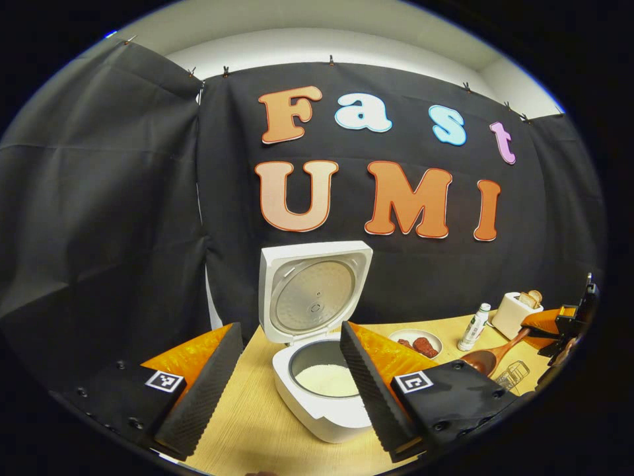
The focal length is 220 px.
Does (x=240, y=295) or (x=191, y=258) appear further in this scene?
(x=240, y=295)

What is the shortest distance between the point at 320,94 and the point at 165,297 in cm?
109.2

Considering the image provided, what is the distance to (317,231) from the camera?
0.765 meters

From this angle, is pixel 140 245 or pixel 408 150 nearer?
pixel 140 245

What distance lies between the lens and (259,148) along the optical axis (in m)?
0.745

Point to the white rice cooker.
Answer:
(321, 400)

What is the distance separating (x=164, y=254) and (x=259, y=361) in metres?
0.518

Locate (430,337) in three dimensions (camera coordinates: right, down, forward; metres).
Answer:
(0.393, 0.370, 0.561)

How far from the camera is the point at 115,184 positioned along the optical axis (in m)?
0.376

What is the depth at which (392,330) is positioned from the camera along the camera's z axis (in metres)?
0.678

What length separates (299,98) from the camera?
706 mm

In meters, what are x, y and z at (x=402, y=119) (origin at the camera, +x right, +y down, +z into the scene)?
(0.365, -0.535, 0.676)

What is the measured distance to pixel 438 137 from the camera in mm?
670

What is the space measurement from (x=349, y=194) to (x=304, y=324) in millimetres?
527

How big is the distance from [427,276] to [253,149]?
89.3 centimetres

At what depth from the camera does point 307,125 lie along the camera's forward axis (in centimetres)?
71.7

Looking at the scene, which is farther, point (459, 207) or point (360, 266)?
point (459, 207)

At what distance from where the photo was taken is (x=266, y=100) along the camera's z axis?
0.708 meters

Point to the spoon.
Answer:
[489, 357]
